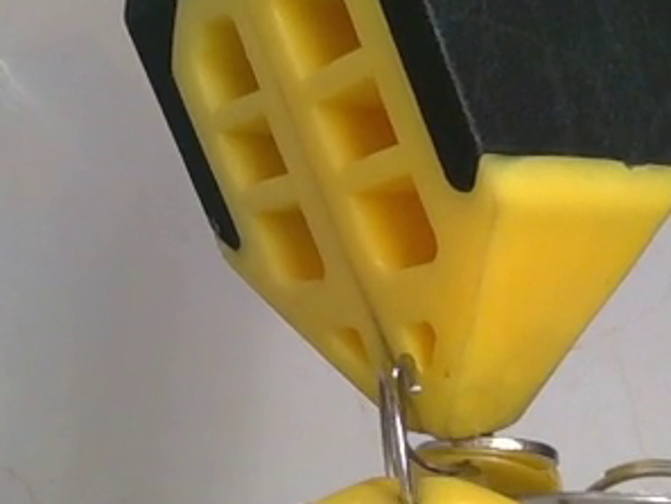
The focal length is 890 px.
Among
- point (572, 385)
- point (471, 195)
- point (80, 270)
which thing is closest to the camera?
point (471, 195)

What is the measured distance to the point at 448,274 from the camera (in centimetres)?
9.5

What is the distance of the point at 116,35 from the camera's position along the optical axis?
28.34 inches

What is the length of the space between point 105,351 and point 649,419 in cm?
31.7

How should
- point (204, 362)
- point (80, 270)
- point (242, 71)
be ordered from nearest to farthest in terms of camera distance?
point (242, 71)
point (204, 362)
point (80, 270)

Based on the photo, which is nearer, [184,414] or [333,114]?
[333,114]

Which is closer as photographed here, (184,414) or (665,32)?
(665,32)

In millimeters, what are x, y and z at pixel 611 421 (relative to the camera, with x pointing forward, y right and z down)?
(427, 134, 82)

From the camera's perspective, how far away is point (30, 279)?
1.974ft

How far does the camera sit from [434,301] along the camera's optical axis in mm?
98

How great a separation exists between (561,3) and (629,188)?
0.87 inches

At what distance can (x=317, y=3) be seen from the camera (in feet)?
0.321

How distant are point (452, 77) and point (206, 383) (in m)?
0.447

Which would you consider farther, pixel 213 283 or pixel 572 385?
pixel 213 283

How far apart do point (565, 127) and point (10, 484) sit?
49.5 centimetres

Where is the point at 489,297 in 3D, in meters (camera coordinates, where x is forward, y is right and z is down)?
(0.093, 0.016, 0.005)

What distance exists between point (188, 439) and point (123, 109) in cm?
27.7

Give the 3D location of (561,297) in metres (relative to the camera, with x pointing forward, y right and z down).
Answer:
(0.101, 0.026, 0.005)

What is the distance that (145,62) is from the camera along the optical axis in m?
0.122

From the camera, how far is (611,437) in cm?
42.3

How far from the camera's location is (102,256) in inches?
23.33

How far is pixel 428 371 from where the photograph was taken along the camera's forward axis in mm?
104
